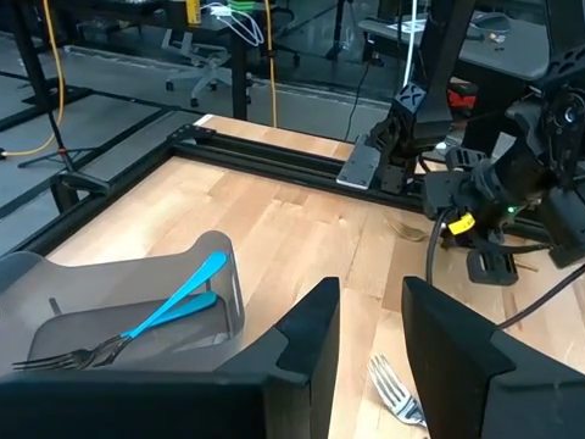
[request] Robot self-check: advance 0.4 m in gripper direction; still short of the blue-handled fork at <171, 310>? True or false?
[reply] false
[request] The blue-handled fork at <171, 310> is on the left or the right of the end effector?
[reply] left
